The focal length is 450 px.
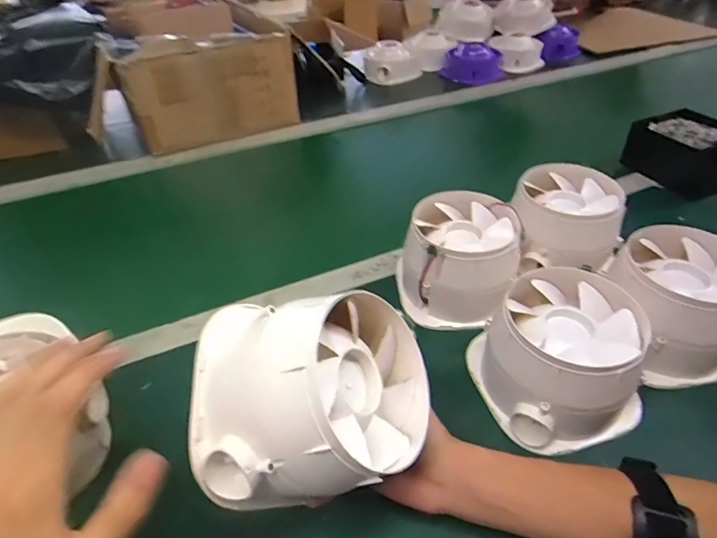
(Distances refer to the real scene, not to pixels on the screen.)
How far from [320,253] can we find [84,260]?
598 millimetres

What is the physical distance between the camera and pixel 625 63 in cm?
119.7

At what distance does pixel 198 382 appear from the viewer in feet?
0.967

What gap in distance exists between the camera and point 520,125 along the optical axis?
1.249 m

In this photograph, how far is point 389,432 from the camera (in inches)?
11.63

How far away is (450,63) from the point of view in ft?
3.476

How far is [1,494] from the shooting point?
0.718ft

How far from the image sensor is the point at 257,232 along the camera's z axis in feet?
4.023

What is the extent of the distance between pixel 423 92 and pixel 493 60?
172mm

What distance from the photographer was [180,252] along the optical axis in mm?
1212

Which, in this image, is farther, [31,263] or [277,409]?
[31,263]

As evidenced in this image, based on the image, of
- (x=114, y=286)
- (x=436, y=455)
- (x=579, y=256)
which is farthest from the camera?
(x=114, y=286)

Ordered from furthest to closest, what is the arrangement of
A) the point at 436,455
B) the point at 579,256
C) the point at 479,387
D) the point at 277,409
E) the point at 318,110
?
the point at 318,110, the point at 579,256, the point at 479,387, the point at 436,455, the point at 277,409

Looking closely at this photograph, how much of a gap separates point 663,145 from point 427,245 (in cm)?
48.1

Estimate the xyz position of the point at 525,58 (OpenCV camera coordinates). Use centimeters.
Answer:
(40.5, -51.0, 108.2)

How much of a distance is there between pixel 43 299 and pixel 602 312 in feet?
3.984

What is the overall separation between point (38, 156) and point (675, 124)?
1104 millimetres

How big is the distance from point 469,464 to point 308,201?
91.6 centimetres

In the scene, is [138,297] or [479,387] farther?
[138,297]

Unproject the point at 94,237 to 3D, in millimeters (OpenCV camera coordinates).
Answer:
(-665, -80, 1143)

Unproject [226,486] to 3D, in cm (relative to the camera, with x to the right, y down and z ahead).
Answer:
(-7.9, 13.1, 27.6)

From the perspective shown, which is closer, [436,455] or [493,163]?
[436,455]

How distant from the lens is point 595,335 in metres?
0.388
